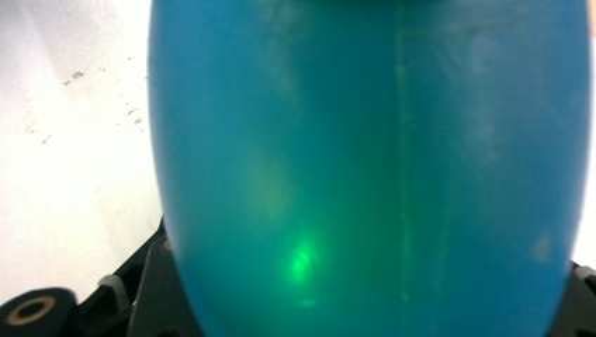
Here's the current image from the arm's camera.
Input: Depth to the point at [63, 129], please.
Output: Its depth is about 225 mm.
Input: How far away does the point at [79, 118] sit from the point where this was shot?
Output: About 228 mm.
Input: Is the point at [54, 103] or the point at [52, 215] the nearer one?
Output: The point at [52, 215].
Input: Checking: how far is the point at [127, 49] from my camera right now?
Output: Somewhere near 254 mm.
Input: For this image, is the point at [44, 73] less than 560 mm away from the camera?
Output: Yes
